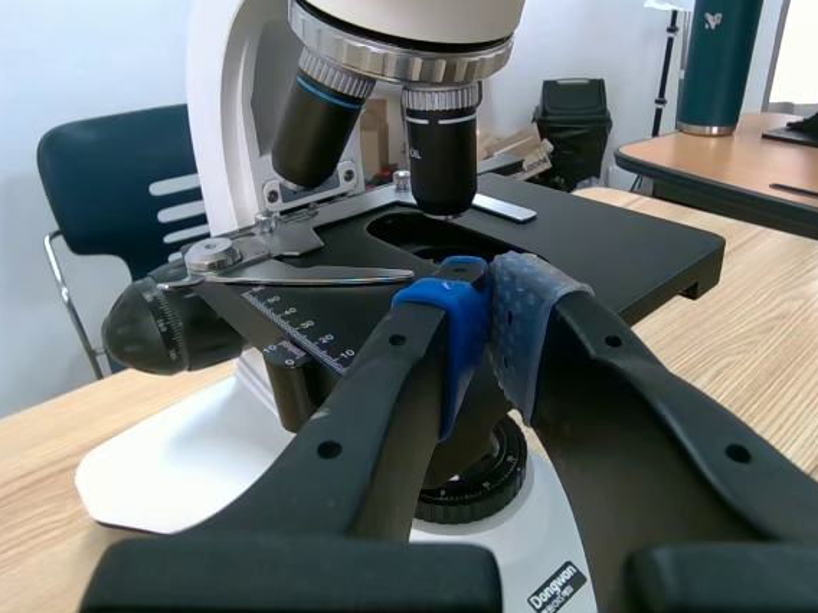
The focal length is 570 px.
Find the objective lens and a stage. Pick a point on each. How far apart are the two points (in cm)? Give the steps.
Objective lens: pixel (442, 147), depth ≈ 17.1 cm
Stage: pixel (622, 255), depth ≈ 18.2 cm
Gap across the image ≈ 6.6 cm
Depth gap = 18.2 − 17.1 = 1.1 cm
Total distance = √(gap across the image² + depth gap²) = √(6.6² + 1.1²) = 6.7 cm
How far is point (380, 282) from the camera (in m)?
0.173
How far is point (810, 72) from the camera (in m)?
3.166
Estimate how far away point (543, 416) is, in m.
0.111
